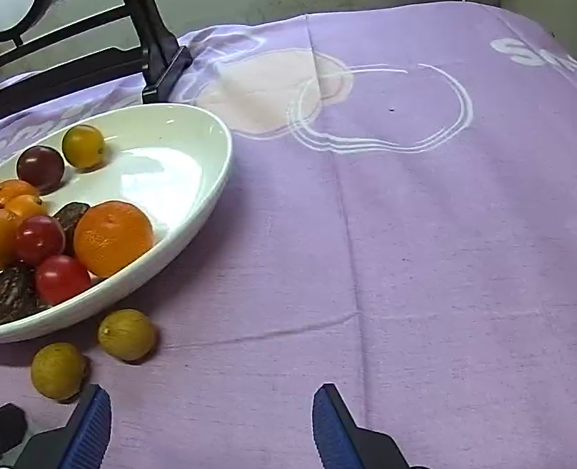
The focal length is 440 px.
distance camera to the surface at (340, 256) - 22.6 cm.
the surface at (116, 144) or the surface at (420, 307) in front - The surface at (420, 307).
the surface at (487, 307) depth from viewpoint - 18.5 cm.
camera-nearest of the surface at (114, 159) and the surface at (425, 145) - The surface at (425, 145).
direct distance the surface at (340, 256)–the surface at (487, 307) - 8.0 cm.
